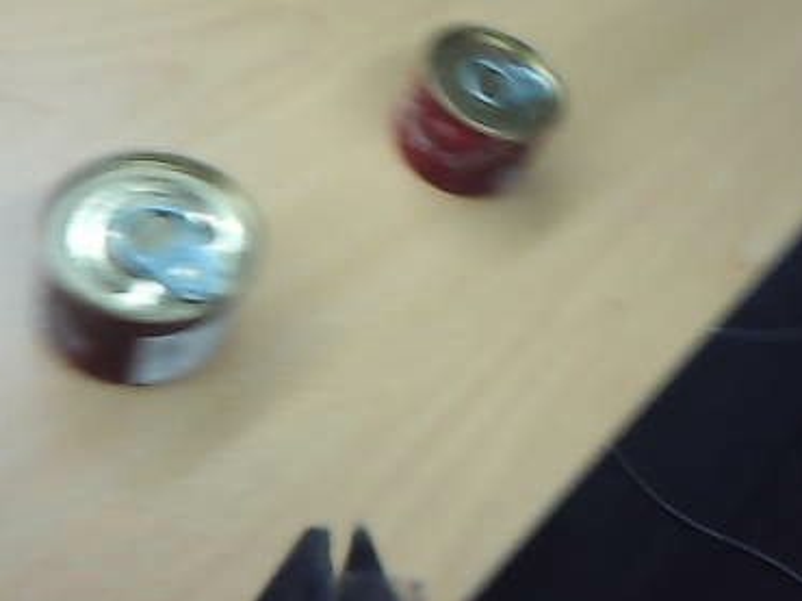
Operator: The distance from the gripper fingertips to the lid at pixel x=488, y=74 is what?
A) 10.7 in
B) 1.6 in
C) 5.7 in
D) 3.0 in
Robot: A
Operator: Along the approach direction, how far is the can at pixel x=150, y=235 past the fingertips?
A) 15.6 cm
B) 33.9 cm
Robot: A
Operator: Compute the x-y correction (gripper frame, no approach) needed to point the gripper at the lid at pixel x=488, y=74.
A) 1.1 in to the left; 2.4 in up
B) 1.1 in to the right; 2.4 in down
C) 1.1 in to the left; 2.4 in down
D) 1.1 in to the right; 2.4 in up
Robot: B
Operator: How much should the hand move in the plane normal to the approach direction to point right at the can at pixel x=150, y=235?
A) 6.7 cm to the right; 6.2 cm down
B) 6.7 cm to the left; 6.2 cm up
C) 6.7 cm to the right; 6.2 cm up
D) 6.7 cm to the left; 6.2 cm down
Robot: D
